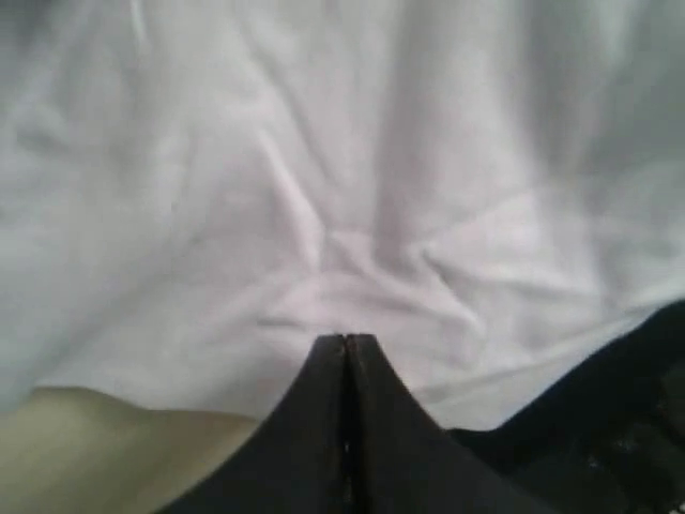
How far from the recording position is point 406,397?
0.088 m

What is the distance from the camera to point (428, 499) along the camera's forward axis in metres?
0.060

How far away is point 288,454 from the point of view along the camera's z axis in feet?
0.235

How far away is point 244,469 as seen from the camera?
0.223 feet

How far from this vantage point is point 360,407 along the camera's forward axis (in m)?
0.086

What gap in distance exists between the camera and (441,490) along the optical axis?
0.203ft

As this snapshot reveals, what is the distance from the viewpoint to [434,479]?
0.213ft
